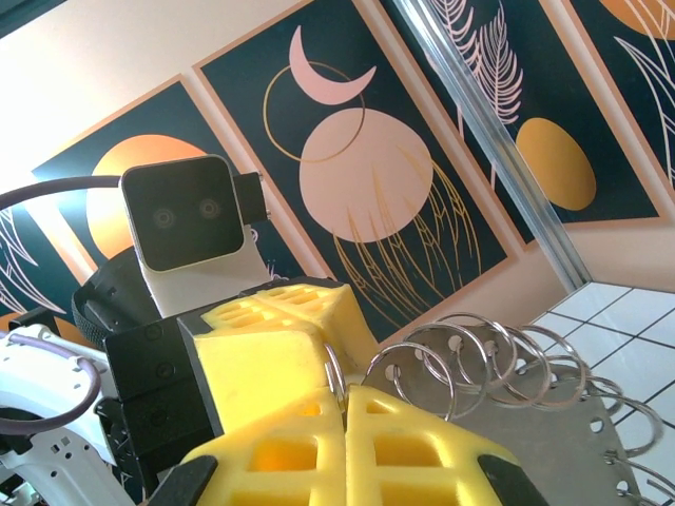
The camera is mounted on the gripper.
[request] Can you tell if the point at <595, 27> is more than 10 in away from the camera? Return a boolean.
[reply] True
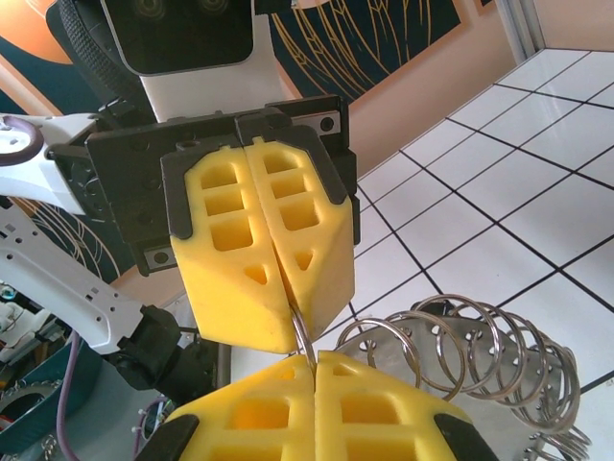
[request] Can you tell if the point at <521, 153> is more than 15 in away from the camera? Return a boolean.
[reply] True
